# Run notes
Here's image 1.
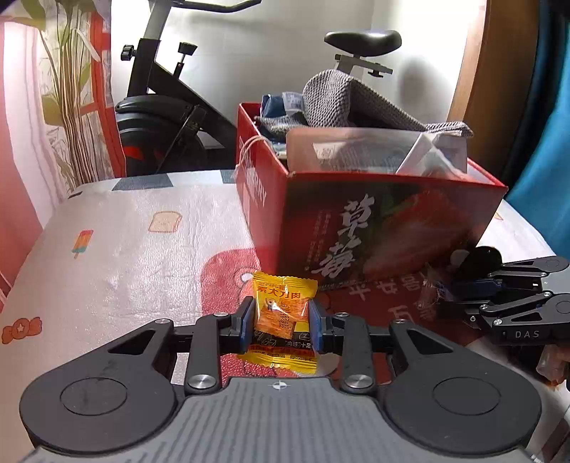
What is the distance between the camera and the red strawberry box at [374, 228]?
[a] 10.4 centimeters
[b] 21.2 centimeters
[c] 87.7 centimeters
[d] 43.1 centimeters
b
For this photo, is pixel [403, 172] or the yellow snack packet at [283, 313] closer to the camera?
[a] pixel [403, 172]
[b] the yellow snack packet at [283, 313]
b
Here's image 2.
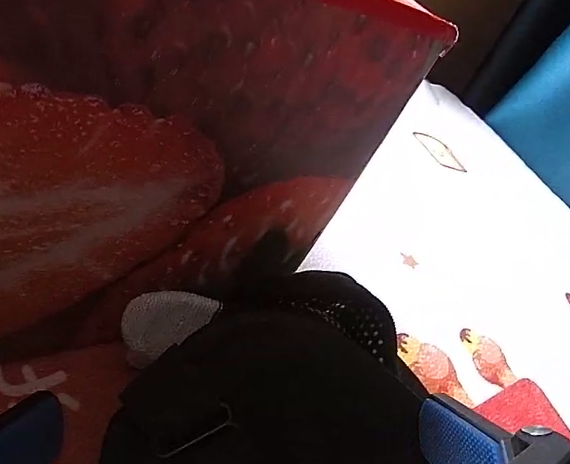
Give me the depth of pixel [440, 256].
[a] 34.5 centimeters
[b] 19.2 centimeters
a
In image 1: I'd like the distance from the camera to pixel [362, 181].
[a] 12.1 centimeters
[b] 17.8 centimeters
b
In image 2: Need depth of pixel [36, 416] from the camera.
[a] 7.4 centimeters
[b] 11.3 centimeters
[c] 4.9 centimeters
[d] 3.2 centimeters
b
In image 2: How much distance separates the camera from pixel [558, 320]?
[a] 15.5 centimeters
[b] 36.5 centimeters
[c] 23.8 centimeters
b
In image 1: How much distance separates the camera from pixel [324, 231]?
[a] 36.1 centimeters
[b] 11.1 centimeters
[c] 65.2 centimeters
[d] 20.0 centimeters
d
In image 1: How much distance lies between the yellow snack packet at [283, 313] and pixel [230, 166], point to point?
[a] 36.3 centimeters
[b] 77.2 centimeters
b
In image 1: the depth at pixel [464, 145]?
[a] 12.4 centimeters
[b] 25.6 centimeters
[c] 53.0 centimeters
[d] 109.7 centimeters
b
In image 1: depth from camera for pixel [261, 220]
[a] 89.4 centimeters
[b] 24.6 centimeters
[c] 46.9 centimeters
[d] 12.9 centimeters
b
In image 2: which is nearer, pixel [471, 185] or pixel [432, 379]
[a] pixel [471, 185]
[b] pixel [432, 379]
b
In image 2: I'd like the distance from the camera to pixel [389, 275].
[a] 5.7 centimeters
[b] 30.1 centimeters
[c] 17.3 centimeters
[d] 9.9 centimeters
b
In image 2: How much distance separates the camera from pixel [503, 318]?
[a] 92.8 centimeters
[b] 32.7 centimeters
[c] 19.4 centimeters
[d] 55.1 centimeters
b
